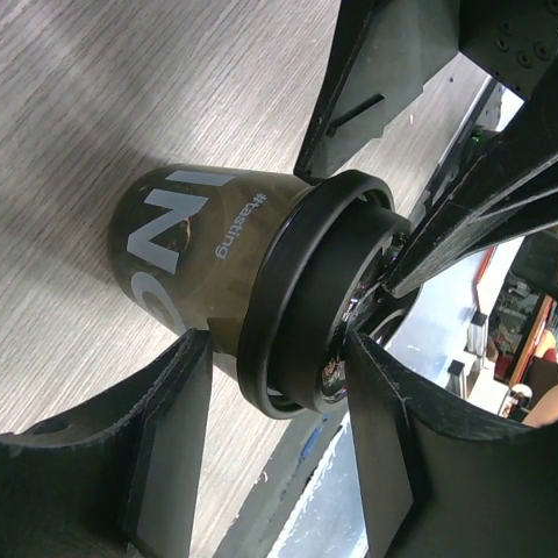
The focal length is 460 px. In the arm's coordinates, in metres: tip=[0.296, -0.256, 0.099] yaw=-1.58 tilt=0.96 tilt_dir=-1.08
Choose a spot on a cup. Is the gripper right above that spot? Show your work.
Cup: at (199, 244)
Going straight down, the gripper lands at: (276, 337)
Offset right in the picture ≈ -0.008 m
Offset up in the picture ≈ 0.028 m
Picture right, in the arm's axes = (cos(yaw), sin(yaw)) = (cos(-1.58), sin(-1.58)) = (-0.009, -1.000)
Picture up, in the arm's axes = (-sin(yaw), cos(yaw)) = (1.000, -0.009)
Move = offset right · picture right + offset up · picture up = -0.008 · (-0.009, -1.000) + 0.028 · (1.000, -0.009) = (0.028, 0.008) m
New position = tip + move = (0.296, -0.256) + (0.028, 0.008) = (0.324, -0.248) m
Distance to move = √(0.028² + 0.008²) = 0.029 m
Lined up (within 0.02 m)? 0.029 ≥ 0.02, so no
